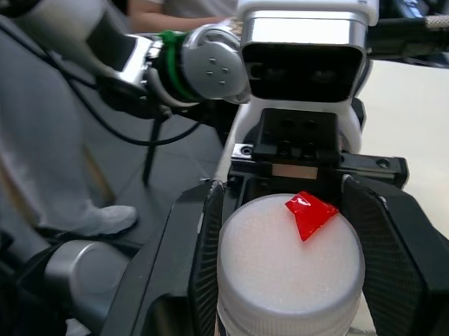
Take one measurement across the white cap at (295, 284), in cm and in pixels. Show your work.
True span ~ 3.4 cm
Edge pixels: (218, 284), (362, 284)
Apparent span = 362 - 218 = 144 px
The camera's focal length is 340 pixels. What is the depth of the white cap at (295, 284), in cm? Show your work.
Depth = focal length * true span / apparent span = 340 * 3.4 / 144 = 8.0 cm
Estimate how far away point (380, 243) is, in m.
0.076
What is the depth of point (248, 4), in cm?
10.7
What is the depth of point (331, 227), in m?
0.088
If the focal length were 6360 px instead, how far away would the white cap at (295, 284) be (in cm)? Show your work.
Depth = focal length * true span / apparent span = 6360 * 3.4 / 144 = 150.2 cm
